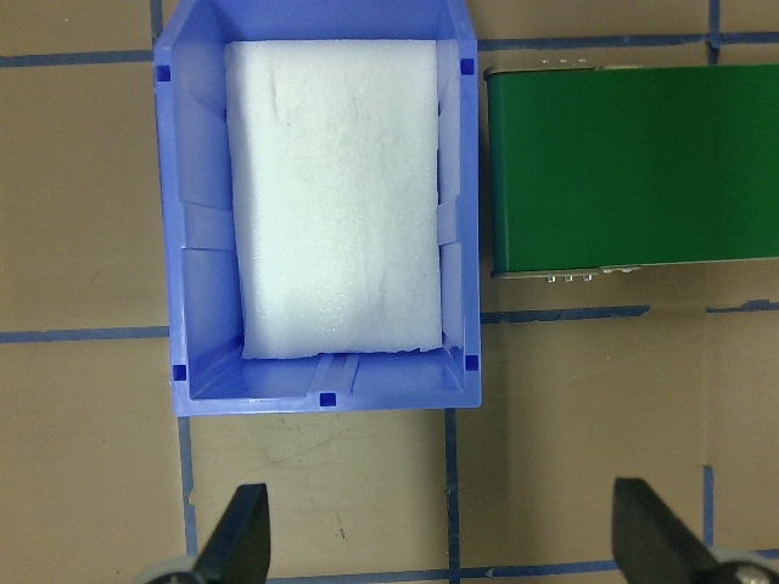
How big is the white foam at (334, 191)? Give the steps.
Physical size ~ 25.5 cm
Opposite edges: (329, 40), (340, 351)
Size in the image = sqrt((340 - 329)**2 + (351 - 40)**2) = 311 px
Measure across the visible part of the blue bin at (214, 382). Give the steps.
Physical size ~ 20.1 cm
Opposite edges: (163, 208), (476, 202)
Size in the image = sqrt((476 - 163)**2 + (208 - 202)**2) = 313 px
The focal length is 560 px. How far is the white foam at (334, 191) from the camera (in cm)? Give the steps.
Depth = focal length * physical size / size in the image = 560 * 25.5 / 311 = 45.9 cm
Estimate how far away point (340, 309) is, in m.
0.472
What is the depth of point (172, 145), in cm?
36.0
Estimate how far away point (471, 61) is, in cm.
35.5
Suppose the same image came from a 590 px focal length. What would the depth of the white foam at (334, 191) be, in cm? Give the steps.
Depth = focal length * physical size / size in the image = 590 * 25.5 / 311 = 48.4 cm
